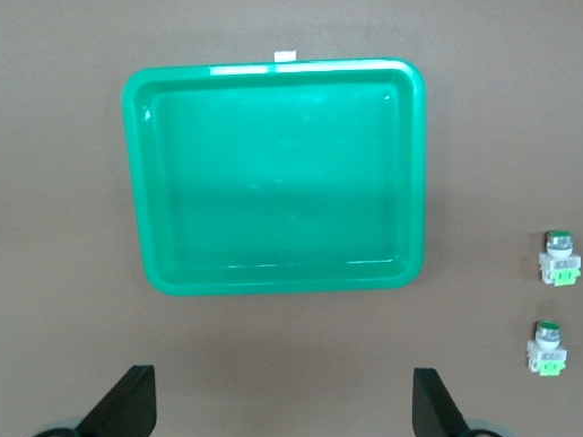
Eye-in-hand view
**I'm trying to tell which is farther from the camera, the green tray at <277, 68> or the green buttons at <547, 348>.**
the green buttons

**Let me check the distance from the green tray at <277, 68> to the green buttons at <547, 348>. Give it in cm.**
approximately 48 centimetres

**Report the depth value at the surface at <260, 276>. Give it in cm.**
approximately 54 centimetres

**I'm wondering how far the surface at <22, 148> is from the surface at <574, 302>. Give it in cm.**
approximately 71 centimetres

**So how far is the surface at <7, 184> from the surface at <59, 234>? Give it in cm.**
approximately 8 centimetres

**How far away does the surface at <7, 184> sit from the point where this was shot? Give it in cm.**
approximately 54 centimetres

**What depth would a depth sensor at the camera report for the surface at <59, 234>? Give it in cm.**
approximately 56 centimetres

